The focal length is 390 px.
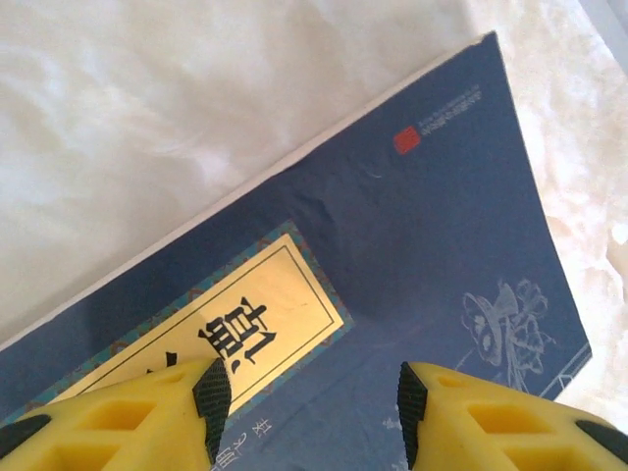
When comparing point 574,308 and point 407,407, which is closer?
point 407,407

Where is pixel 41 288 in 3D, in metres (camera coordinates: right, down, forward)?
(-0.057, 0.011, 0.082)

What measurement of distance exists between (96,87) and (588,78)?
164 mm

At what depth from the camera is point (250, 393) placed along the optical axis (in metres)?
0.099

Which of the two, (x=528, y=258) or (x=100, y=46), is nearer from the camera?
(x=100, y=46)

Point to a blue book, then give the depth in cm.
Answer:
(392, 246), 11.3 cm

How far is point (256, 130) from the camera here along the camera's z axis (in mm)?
96

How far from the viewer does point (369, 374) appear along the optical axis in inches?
4.46

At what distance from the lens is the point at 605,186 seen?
0.502ft

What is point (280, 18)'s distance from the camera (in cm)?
9.6

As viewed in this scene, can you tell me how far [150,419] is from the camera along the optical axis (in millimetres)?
64

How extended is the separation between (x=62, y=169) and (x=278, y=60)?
0.056m

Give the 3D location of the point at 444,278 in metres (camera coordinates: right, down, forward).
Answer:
(0.043, 0.012, 0.121)

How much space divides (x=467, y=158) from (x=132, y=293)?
10.3 cm

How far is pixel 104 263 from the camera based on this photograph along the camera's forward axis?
86 millimetres

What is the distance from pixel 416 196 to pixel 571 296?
0.086 meters

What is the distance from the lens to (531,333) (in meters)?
0.140

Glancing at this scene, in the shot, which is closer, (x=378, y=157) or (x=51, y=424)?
(x=51, y=424)
